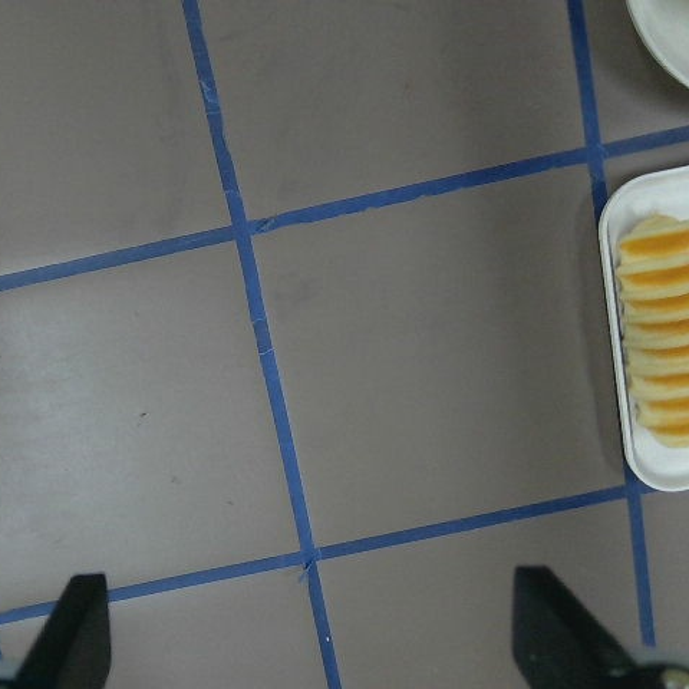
Suppose a camera move to centre the plate at pixel [679, 193] is too large. Which side of centre will the plate at pixel [679, 193] end up on, left or right?
Left.
Sliding the plate at pixel [679, 193] straight sideways out of the frame, which way is the shorter trip, left or right?
Right.
